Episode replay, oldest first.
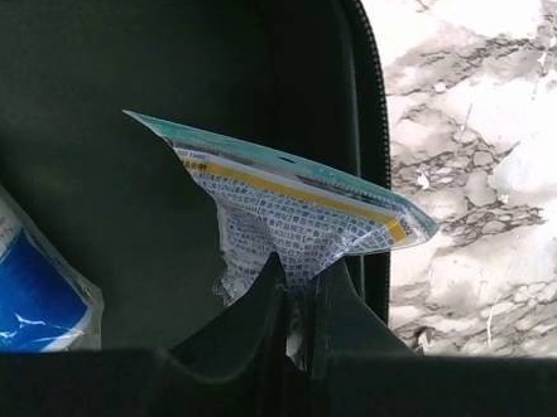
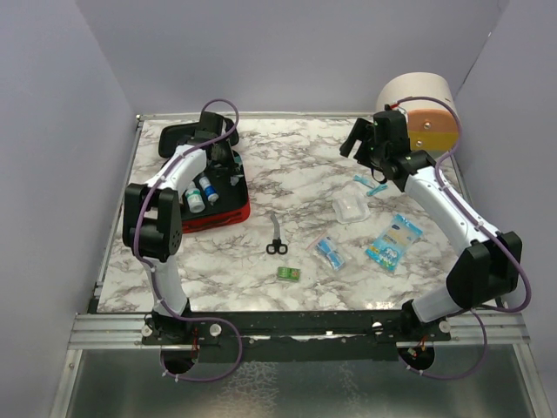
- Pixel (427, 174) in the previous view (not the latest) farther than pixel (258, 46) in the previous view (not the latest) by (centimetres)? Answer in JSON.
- {"answer_cm": 5.0}
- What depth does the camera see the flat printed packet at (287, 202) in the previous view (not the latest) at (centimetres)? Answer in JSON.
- {"answer_cm": 13.2}
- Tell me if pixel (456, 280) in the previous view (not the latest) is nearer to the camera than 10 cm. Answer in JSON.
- {"answer": false}
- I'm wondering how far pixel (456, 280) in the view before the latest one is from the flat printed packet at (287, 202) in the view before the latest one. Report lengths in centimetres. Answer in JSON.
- {"answer_cm": 17.8}
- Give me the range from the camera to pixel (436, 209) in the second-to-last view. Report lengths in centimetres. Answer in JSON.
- {"answer_cm": 25.1}
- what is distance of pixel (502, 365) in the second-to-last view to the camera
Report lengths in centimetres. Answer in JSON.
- {"answer_cm": 3.3}
